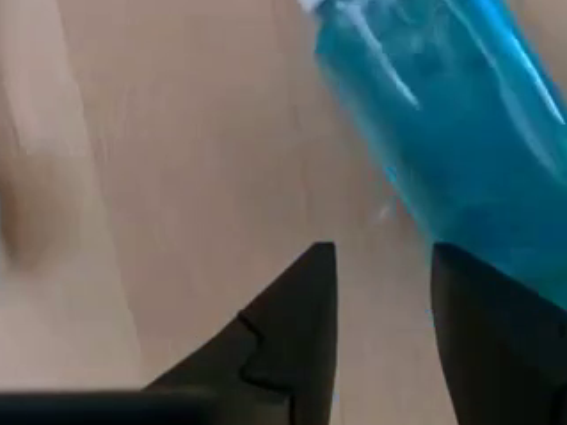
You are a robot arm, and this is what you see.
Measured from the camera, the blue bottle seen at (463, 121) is 9 cm away.
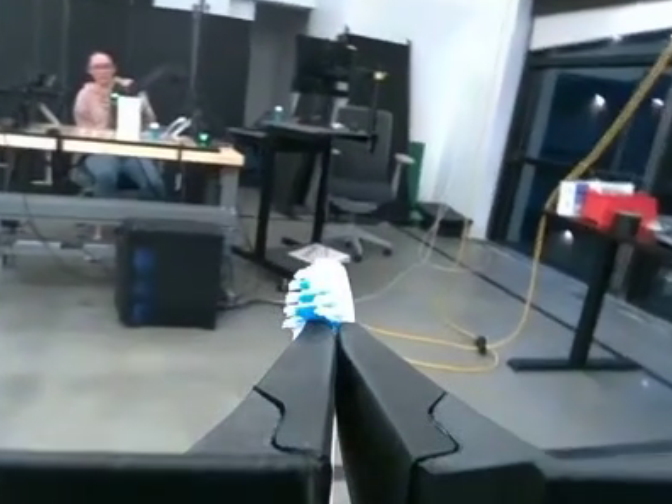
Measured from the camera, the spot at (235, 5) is 469 cm away.
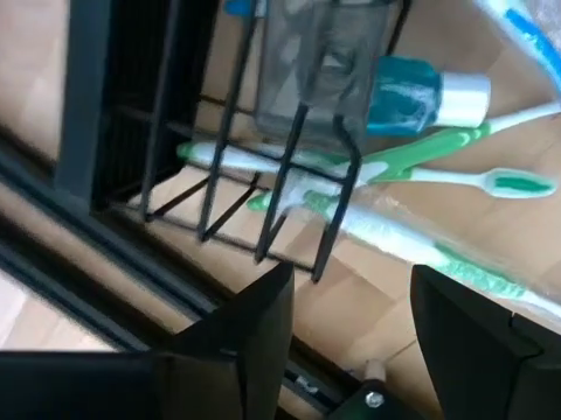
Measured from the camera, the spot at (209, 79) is 20 cm away.
